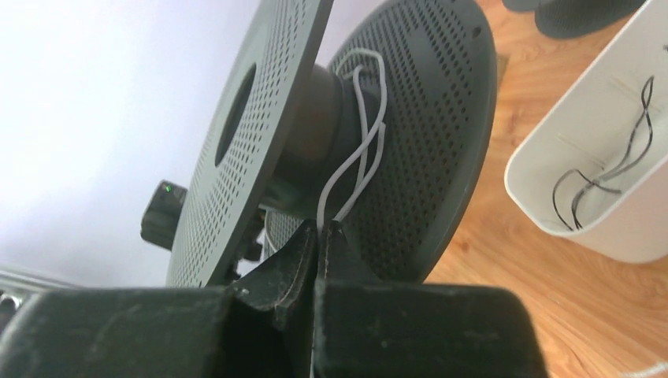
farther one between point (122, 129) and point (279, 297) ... point (122, 129)
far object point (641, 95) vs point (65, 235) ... point (65, 235)
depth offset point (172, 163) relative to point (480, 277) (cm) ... 30.9
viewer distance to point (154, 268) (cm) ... 73.0
